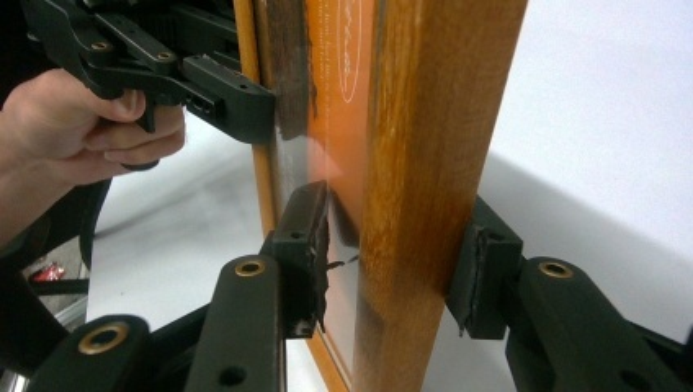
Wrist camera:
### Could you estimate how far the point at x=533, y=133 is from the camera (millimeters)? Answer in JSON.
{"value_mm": 220}

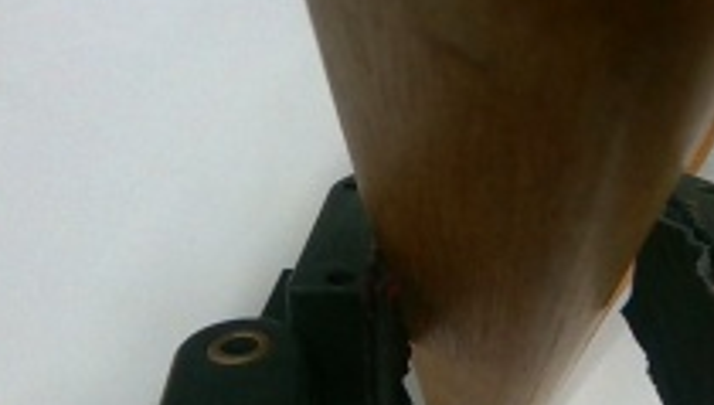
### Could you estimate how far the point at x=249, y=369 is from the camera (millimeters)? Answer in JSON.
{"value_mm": 71}

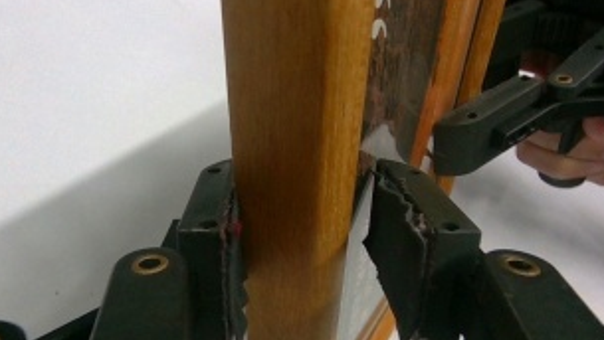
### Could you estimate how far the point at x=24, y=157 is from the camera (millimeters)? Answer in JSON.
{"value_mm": 187}

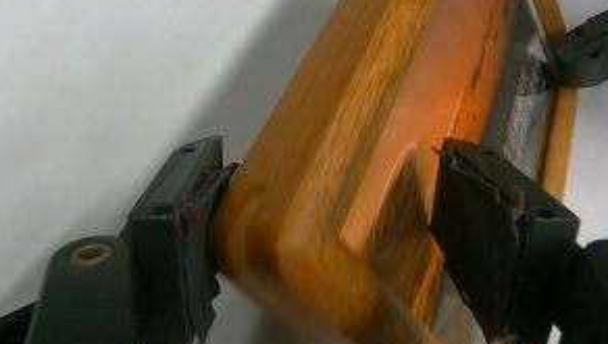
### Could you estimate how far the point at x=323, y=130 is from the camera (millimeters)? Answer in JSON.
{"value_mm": 79}

